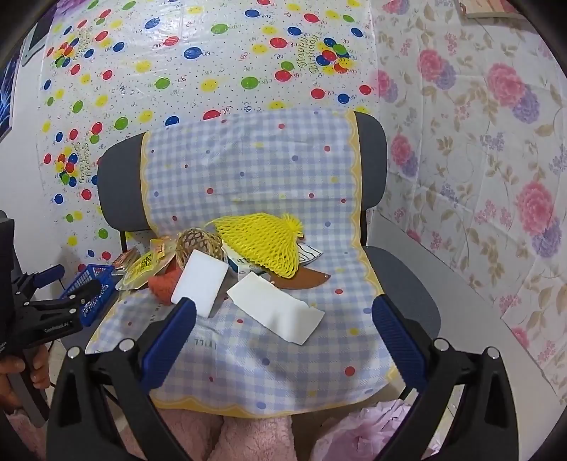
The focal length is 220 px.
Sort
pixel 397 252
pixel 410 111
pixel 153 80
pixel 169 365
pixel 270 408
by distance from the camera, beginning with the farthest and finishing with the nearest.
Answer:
1. pixel 397 252
2. pixel 410 111
3. pixel 153 80
4. pixel 270 408
5. pixel 169 365

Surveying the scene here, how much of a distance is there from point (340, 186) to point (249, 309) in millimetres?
354

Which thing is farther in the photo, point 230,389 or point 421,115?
point 421,115

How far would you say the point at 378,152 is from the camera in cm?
48.6

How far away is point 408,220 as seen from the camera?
65.8 cm

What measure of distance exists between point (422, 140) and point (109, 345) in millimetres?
920

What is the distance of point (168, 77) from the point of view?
17.64 inches

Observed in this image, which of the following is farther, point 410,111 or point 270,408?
point 410,111

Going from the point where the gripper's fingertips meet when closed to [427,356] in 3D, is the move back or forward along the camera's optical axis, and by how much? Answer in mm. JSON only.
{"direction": "back", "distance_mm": 70}

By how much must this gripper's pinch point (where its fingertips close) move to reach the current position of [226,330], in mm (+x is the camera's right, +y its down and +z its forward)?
(-90, 106, 184)

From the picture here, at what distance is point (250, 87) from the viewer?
0.535 m

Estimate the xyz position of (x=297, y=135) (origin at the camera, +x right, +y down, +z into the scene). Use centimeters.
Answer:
(3.4, -24.9, 48.6)

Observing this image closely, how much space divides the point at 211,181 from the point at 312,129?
0.908 ft

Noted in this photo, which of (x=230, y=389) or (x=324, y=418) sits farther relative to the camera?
(x=324, y=418)

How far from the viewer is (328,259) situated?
0.503 metres

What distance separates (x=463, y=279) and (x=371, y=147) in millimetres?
440

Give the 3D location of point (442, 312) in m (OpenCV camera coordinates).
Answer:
(0.501, 0.230, 0.520)

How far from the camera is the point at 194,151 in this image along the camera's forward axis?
47.2 centimetres

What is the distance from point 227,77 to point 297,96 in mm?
228

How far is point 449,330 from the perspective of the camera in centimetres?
48.4

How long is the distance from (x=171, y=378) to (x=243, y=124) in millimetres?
549

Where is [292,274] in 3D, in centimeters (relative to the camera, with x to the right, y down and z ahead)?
(1.8, 6.4, 39.5)

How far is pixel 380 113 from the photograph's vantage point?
65.4cm

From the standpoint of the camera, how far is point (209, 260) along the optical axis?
35.5 centimetres

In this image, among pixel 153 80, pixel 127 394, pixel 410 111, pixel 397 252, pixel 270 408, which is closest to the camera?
pixel 127 394

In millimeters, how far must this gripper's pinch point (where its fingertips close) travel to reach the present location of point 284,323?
226

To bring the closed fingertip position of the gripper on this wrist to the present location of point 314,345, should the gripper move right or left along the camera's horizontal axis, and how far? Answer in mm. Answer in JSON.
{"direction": "right", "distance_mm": 45}
